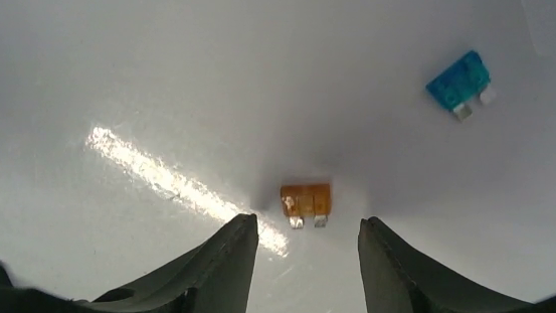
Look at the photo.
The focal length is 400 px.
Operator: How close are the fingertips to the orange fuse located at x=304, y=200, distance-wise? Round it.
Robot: 1 cm.
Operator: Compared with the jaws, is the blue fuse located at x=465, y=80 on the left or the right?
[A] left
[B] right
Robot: [B]
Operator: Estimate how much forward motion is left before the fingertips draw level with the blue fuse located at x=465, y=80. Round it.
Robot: 3 cm.
